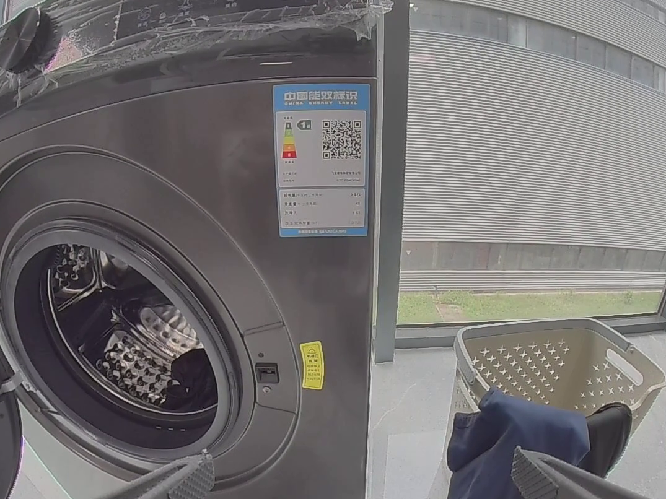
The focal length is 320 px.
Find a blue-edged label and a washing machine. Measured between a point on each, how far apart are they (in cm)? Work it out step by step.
Blue-edged label: at (321, 120), depth ≈ 20.1 cm
Washing machine: at (148, 160), depth ≈ 20.6 cm
Difference across the image ≈ 13.5 cm
Depth difference = 20.6 − 20.1 = 0.5 cm
Distance = √(difference across the image² + depth difference²) = √(13.5² + 0.5²) = 13.5 cm
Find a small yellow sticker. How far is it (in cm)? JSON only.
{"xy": [313, 351], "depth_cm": 28.1}
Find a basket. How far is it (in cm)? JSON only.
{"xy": [569, 364], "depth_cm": 66.0}
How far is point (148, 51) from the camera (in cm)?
16.6
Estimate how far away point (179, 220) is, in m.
0.233
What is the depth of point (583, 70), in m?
0.805
